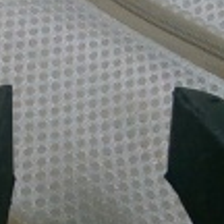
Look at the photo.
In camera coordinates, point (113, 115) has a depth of 13 cm.
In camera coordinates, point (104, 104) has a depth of 14 cm.
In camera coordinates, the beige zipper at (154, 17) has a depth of 17 cm.
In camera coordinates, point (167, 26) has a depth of 16 cm.
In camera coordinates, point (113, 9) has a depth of 17 cm.
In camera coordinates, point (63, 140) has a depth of 14 cm.
